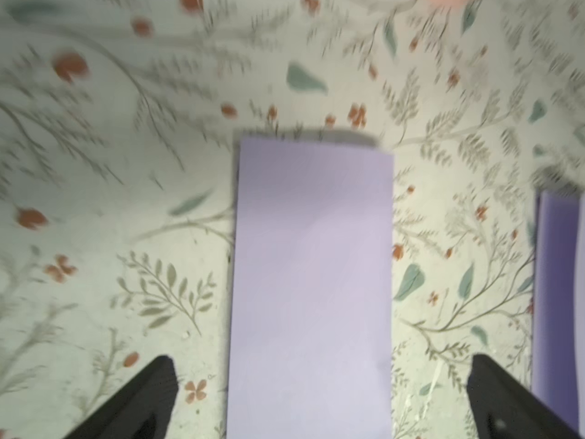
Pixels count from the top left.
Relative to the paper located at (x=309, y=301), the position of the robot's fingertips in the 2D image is lower.
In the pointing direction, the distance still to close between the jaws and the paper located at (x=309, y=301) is 0.091 m.
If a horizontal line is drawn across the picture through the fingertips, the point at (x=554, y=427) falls below it.
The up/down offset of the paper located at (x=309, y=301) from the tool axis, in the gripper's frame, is 0.066 m down.
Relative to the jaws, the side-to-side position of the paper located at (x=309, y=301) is 0.006 m left.
